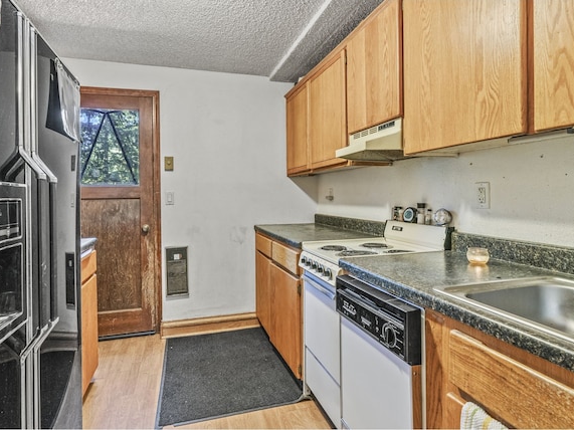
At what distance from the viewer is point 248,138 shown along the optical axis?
9.88 ft

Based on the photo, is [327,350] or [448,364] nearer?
[448,364]

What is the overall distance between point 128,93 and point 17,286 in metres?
2.25

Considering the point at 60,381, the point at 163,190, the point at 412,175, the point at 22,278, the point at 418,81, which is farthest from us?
the point at 163,190

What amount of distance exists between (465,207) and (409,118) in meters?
0.52

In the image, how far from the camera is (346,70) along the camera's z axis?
1.99 m

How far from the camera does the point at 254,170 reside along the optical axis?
9.97 feet

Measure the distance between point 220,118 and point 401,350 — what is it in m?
2.50

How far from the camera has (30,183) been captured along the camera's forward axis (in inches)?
36.5

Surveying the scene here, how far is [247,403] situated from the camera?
6.06ft

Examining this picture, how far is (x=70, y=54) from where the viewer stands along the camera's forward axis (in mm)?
2501

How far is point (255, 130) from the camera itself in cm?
303

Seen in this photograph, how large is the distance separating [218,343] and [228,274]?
1.99 feet

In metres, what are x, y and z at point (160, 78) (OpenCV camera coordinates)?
(-1.09, -1.17, 2.77)

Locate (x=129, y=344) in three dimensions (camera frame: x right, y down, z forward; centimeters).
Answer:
(-128, 105, 261)

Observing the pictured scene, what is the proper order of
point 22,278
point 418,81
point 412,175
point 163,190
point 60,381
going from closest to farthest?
1. point 22,278
2. point 60,381
3. point 418,81
4. point 412,175
5. point 163,190

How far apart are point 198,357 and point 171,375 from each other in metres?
0.27

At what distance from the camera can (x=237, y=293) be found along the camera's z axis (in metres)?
3.01

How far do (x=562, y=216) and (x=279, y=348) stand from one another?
5.75 ft

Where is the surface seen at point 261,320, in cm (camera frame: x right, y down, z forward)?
(-22, 92, 283)

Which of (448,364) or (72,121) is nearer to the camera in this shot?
(448,364)

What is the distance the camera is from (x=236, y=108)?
9.76ft

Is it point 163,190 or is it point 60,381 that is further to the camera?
point 163,190
